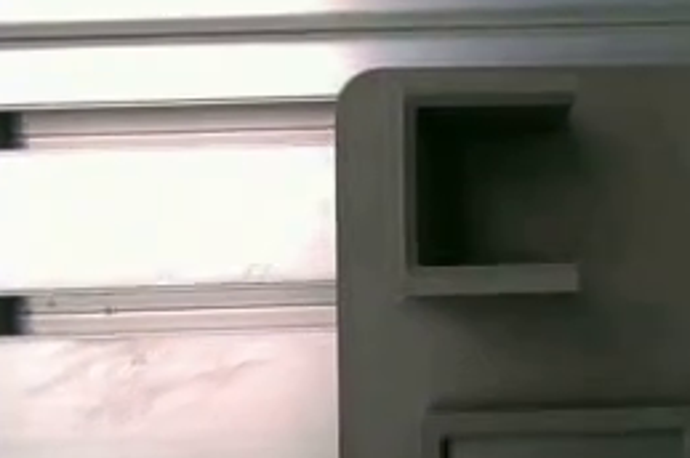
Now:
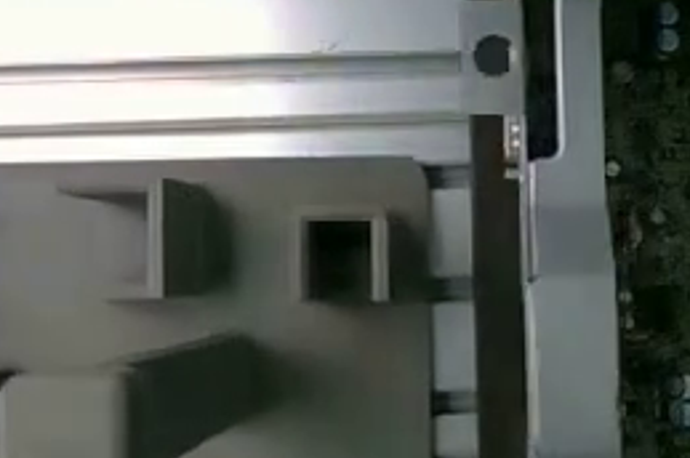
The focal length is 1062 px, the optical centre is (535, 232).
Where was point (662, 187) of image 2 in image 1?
out of view
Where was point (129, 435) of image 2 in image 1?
out of view
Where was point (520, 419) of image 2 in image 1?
out of view
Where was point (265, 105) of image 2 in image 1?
out of view
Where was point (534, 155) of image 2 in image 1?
out of view
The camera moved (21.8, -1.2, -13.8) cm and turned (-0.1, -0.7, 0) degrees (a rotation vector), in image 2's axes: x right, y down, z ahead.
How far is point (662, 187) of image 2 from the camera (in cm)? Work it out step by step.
In image 1: out of view, so can't triangulate
Estimated depth ≈ 35.7 cm
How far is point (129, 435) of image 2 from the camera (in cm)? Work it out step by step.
In image 1: out of view, so can't triangulate
Estimated depth ≈ 22.7 cm
